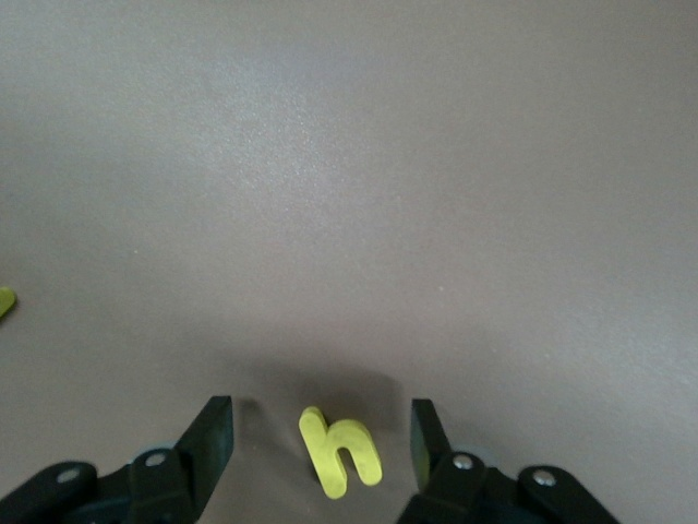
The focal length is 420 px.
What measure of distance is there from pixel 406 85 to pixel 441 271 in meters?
0.076

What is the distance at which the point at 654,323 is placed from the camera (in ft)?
0.538

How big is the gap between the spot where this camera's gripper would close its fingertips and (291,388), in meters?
0.017

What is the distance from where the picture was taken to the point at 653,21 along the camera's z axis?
167mm

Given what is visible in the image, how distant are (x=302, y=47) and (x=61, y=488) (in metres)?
0.165

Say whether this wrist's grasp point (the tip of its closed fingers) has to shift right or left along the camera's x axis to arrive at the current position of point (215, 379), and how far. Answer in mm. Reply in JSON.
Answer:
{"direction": "left", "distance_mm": 43}

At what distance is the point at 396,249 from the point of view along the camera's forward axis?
167 mm

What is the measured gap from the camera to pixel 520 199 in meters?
0.166

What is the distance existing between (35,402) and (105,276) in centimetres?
5.8

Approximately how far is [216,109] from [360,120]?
0.059 meters

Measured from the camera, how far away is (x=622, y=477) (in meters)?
0.163

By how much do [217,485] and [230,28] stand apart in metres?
0.184

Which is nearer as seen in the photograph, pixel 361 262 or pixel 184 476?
pixel 184 476

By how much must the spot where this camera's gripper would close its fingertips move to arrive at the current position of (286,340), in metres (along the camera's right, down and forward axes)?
(-0.015, -0.030, 0.003)

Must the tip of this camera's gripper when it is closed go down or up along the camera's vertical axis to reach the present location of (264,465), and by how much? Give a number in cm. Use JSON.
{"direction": "down", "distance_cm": 2.0}

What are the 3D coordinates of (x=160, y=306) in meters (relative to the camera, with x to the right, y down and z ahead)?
(-0.077, 0.017, 0.169)

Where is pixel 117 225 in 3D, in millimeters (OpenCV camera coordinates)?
(-95, -16, 170)

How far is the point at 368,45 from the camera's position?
0.170 m

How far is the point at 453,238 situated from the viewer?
16.7 cm

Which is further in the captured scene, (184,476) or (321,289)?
(321,289)

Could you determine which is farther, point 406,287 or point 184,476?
point 406,287

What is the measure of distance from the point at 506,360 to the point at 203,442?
0.113 meters

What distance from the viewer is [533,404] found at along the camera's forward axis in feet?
0.539

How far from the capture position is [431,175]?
16.8 centimetres

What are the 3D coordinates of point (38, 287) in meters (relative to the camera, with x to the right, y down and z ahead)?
(-0.127, 0.010, 0.170)
